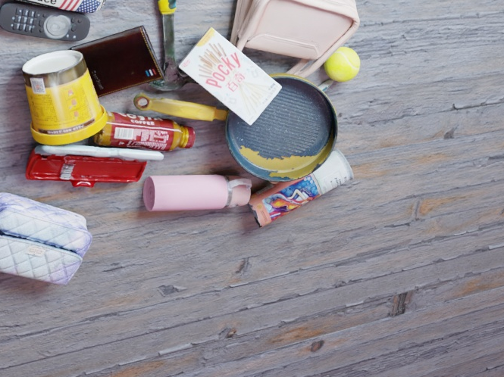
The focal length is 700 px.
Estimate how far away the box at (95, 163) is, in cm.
115.9
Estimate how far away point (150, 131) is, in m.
1.17
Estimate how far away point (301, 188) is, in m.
1.36
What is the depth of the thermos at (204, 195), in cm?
130.0
